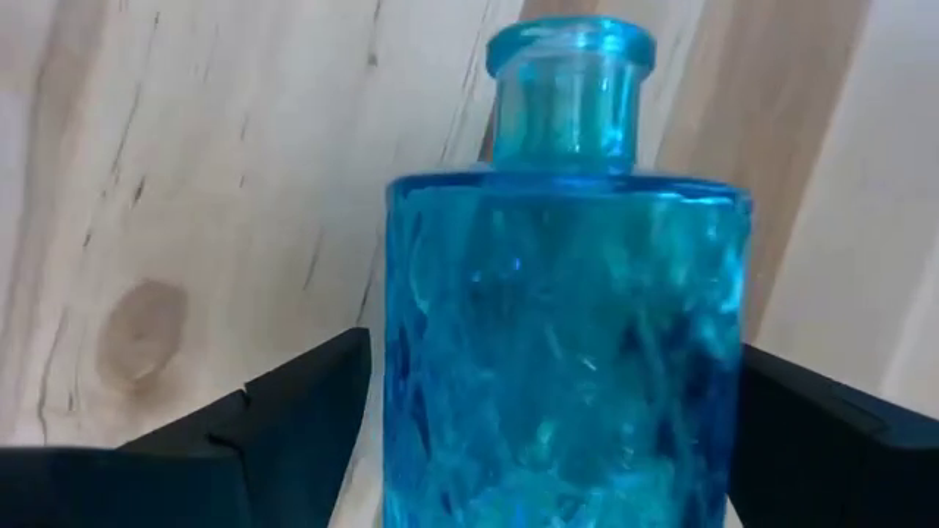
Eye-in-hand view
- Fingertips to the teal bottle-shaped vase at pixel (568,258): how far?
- Approx. 1.8 in.
